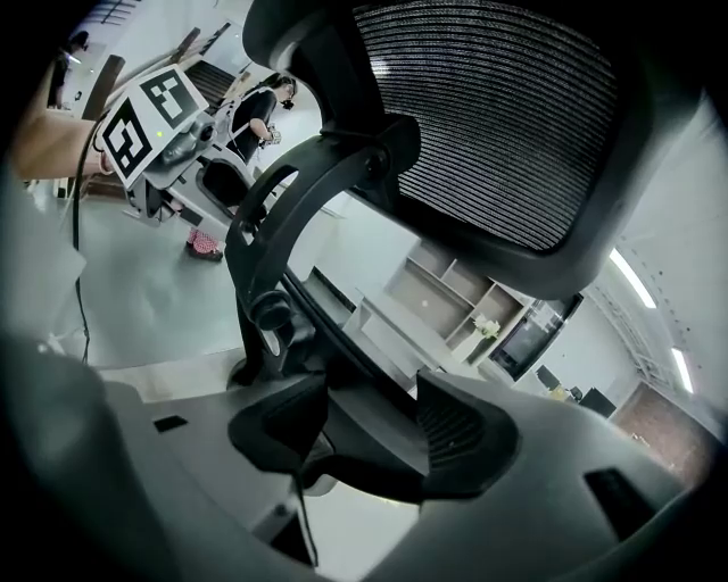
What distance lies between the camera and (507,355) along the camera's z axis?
125.10 inches

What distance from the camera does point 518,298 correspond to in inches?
35.99

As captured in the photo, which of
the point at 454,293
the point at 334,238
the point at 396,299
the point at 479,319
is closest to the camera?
the point at 479,319

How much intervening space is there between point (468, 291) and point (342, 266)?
1095 millimetres

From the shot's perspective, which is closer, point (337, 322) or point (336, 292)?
point (337, 322)

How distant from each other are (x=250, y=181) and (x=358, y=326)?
133.2 centimetres

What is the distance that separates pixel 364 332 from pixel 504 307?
1.095 m

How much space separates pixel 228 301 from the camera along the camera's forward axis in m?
0.920

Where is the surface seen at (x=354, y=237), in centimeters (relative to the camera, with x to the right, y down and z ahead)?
(-11.4, -48.6, 153.3)

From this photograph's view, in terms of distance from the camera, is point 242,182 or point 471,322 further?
point 471,322

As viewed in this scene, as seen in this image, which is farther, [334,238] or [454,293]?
[334,238]

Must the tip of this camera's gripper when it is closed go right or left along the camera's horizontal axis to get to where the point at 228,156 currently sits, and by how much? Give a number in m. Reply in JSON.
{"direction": "left", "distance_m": 0.156}

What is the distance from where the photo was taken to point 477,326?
0.943m

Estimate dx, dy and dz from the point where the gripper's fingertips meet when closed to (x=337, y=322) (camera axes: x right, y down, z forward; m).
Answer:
(-0.249, 0.228, 1.358)

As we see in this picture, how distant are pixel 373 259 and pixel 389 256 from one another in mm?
149

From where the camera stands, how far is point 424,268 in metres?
1.255

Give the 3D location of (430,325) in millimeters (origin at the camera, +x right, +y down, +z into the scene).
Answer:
(494, 277, 1274)

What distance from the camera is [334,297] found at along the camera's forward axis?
175.6 centimetres

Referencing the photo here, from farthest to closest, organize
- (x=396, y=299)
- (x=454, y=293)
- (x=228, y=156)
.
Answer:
(x=396, y=299), (x=454, y=293), (x=228, y=156)

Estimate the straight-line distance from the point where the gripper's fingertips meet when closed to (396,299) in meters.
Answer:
1.308

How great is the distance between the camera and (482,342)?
101.2 cm

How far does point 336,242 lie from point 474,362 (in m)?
1.564

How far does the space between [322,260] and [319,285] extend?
266 mm

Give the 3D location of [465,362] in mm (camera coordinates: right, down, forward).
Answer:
(682, 498, 1041)

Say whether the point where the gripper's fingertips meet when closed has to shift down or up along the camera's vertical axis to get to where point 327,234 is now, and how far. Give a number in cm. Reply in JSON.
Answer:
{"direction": "up", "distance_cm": 54.7}

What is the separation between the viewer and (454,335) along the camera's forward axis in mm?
1114

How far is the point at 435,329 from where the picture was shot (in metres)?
1.252
